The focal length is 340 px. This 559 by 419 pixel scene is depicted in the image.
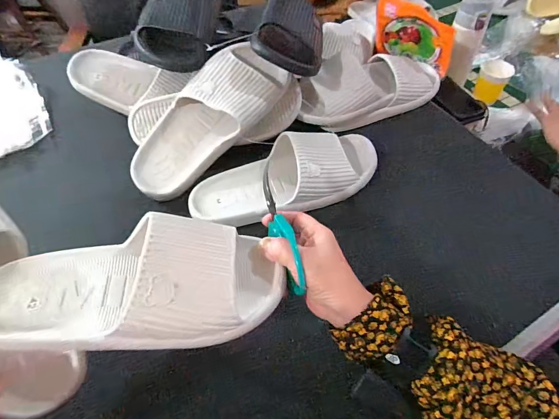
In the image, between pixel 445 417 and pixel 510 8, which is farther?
pixel 510 8

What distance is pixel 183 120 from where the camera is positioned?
529 mm

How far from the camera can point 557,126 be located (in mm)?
613

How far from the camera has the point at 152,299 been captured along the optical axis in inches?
10.91

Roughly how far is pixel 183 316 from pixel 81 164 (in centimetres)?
45.0

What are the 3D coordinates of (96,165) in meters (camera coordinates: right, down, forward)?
(-0.313, -0.077, 0.610)

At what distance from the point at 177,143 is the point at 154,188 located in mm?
76

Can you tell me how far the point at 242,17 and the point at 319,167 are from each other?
15.73 inches

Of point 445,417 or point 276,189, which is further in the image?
point 276,189

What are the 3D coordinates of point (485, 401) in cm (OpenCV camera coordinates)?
(18.1, 16.8, 28.2)

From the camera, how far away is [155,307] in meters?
0.277

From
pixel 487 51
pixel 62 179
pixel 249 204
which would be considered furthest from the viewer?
pixel 487 51

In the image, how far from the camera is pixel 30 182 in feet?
1.870

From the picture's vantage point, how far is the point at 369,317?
307 millimetres

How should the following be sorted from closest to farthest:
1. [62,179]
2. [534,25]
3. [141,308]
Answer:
1. [141,308]
2. [62,179]
3. [534,25]

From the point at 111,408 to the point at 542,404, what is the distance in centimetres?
40.5

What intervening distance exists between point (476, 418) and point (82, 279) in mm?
372

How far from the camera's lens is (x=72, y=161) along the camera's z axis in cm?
60.9

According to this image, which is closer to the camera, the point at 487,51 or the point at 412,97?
the point at 412,97

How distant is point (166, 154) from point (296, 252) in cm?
29.5

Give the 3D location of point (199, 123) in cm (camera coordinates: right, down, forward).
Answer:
(-12.1, -13.2, 52.8)

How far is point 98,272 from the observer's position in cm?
32.9

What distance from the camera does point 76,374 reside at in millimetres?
346
